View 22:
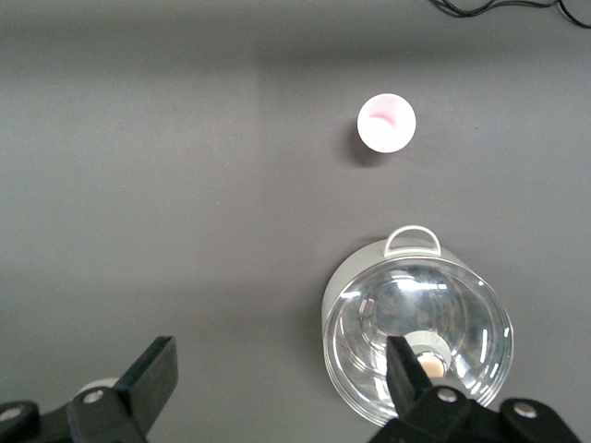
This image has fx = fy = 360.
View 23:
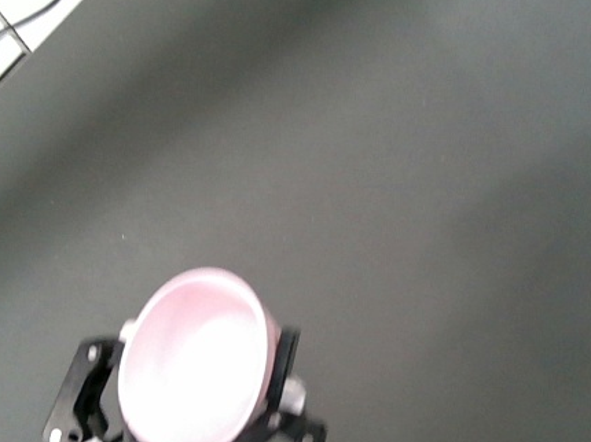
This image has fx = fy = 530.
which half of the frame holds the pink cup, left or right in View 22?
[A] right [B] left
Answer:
[A]
